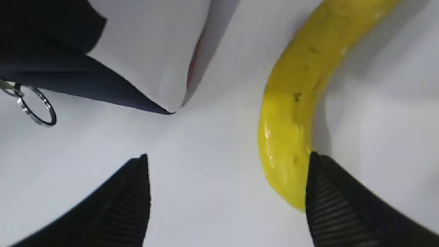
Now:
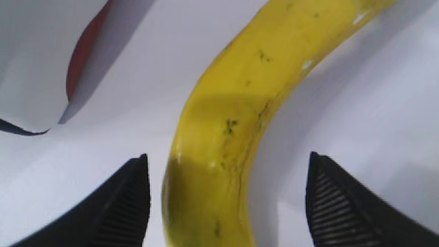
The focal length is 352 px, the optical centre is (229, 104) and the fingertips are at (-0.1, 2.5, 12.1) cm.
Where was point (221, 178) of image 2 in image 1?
[294, 128]
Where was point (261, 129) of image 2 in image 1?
[316, 96]
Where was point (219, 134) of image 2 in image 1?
[290, 102]
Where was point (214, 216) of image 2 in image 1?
[292, 152]
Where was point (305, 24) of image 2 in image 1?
[339, 25]
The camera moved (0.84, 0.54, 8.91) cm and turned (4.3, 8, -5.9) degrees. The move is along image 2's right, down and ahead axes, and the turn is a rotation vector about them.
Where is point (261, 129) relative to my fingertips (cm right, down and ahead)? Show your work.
In image 1: (316, 96)
Lens distortion: small
Without the rotation = (316, 96) rotated by (-4.3, -8, 5.9) degrees = (264, 129)
Disparity in x = 264 - 261 = 3 px, too small to triangulate
Depth by eye ≈ 13.9 cm
Right of the camera = (x - centre x) · depth / focal length = (261 - 229) · 13.9 / 352 = 1.3 cm
Down from the camera = (y - centre y) · depth / focal length = (129 - 104) · 13.9 / 352 = 1.0 cm
From the fingertips = (right, down, depth) - fingertips = (1.3, 1.0, 13.9) - (-0.1, 2.5, 12.1) = (1.4, -1.5, 1.8) cm
Would the fingertips close on that exact spot? no
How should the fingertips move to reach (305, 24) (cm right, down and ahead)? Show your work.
In image 1: (339, 25)
Lens distortion: small
Without the rotation = (339, 25) rotated by (-4.3, -8, 5.9) degrees = (292, 63)
Disparity in y = 63 - 24 = 39 px
Pixels from centre = 63 - 104 = -41 px
Depth = (focal length · move down - pixels from centre · move ahead) / disparity = (352 · 0.54 - (-41) · 8.91) / 39 = (190.08 - (-365.31)) / 39 = 555.39 / 39 = 14.2 cm
Right of the camera = (x - centre x) · depth / focal length = (305 - 229) · 14.2 / 352 = 3.1 cm
Down from the camera = (y - centre y) · depth / focal length = (24 - 104) · 14.2 / 352 = -3.2 cm
From the fingertips = (right, down, depth) - fingertips = (3.1, -3.2, 14.2) - (-0.1, 2.5, 12.1) = (3.2, -5.7, 2.1) cm
Would the fingertips close on that exact spot? no
